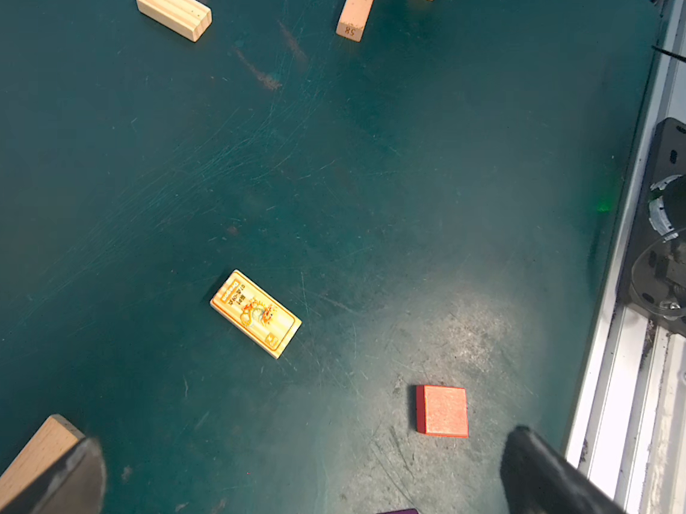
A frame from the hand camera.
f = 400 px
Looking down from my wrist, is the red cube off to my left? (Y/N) N.
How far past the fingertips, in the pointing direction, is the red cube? ~5.3 inches.
